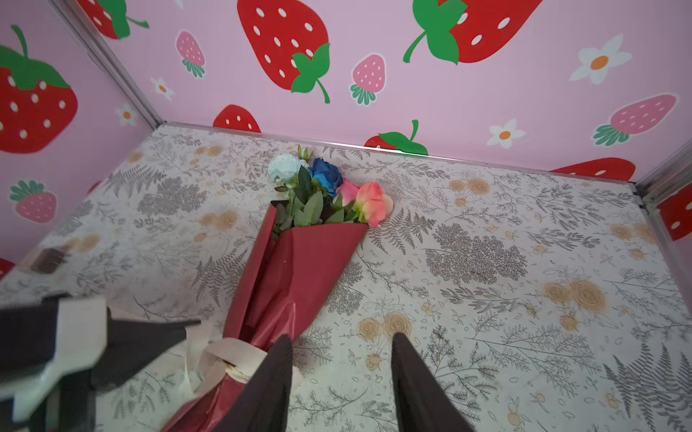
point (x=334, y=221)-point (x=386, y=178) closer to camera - Point (x=334, y=221)
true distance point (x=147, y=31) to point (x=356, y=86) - 18.9 inches
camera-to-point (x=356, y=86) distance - 19.4 inches
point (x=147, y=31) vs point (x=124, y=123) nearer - Point (x=147, y=31)
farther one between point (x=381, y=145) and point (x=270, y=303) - Point (x=381, y=145)
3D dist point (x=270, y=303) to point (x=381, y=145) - 16.0 inches
